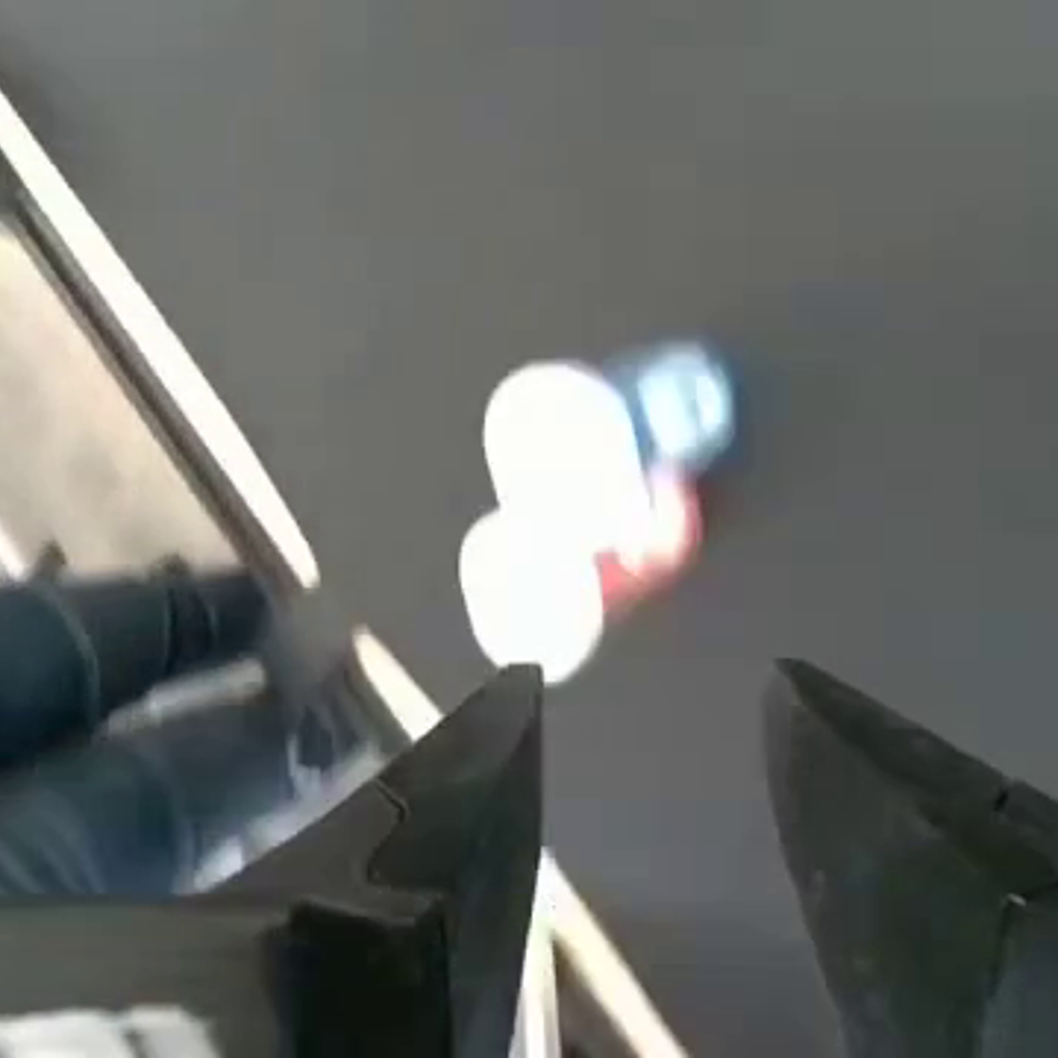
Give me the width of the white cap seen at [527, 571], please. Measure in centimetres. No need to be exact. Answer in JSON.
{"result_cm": 3}

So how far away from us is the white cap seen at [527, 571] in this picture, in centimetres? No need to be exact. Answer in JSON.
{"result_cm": 18}

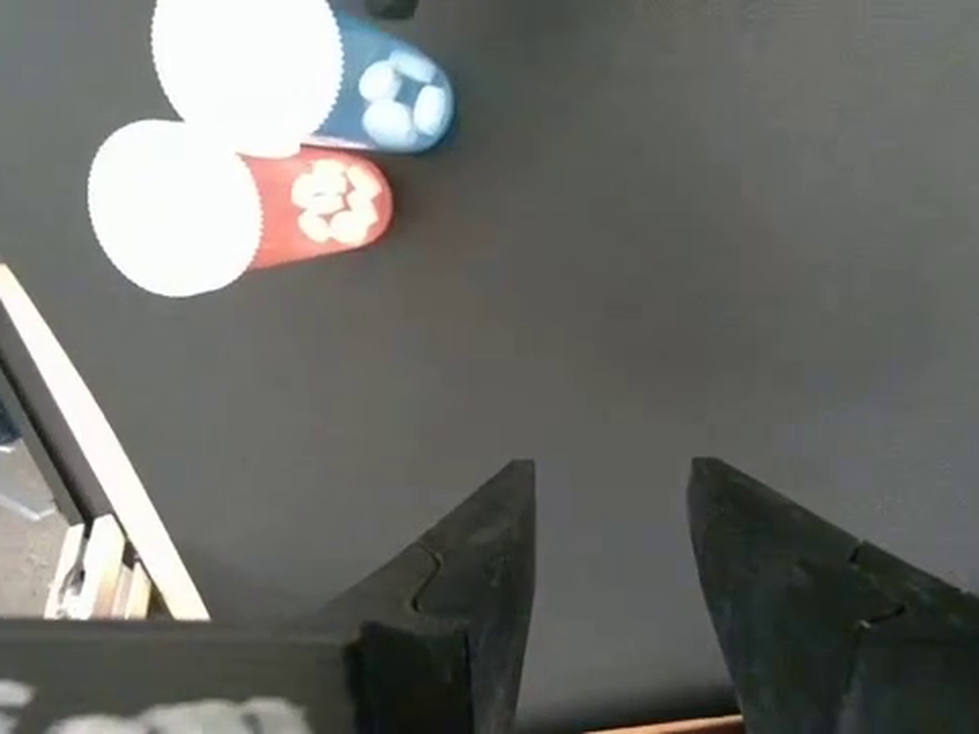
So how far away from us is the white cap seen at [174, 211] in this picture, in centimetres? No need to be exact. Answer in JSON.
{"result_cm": 10}

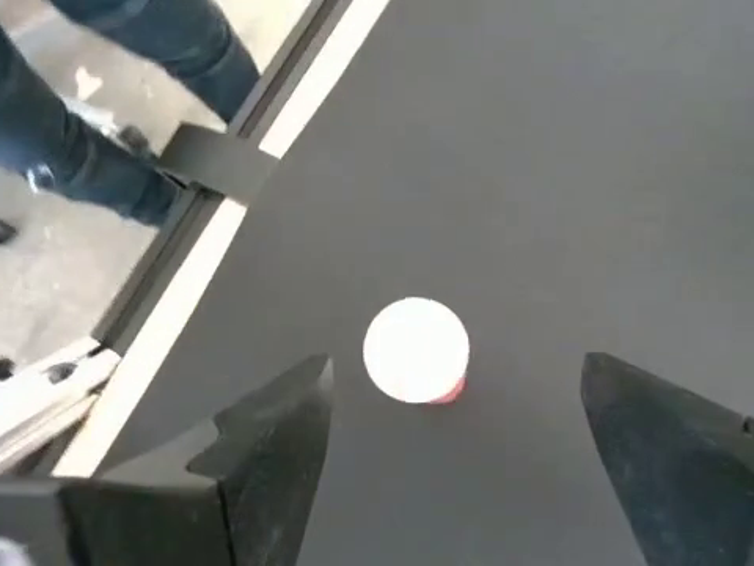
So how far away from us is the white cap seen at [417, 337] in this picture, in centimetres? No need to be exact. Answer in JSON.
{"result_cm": 13}

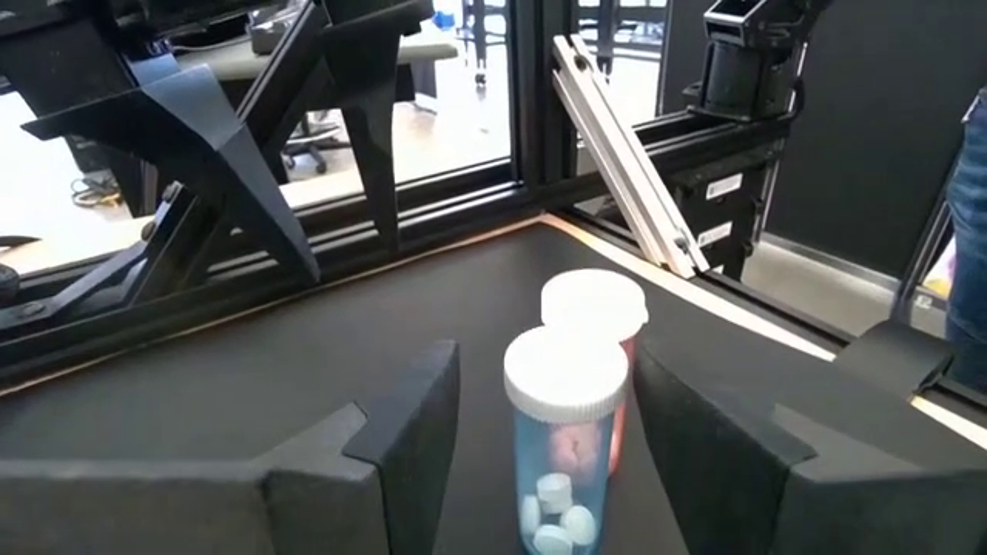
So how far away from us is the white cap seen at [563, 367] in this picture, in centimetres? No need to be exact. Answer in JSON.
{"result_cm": 11}

